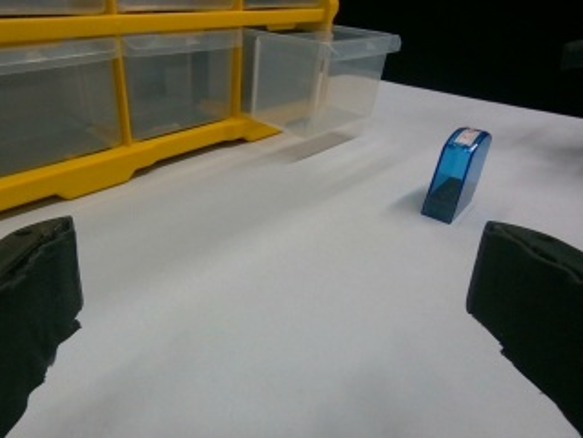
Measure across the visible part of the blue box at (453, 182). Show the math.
Actual size ≈ 6.5 cm
Edges: (440, 219), (473, 128)
Size in the image = sqrt((473 - 440)^2 + (219 - 128)^2) = 97 px
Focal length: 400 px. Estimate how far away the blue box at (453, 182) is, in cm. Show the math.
Depth = focal length * actual size / size in the image = 400 * 6.5 / 97 = 26.8 cm
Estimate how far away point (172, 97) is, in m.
0.34
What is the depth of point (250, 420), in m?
0.15
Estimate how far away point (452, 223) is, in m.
0.28
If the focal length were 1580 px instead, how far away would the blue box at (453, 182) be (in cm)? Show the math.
Depth = focal length * actual size / size in the image = 1580 * 6.5 / 97 = 105.9 cm
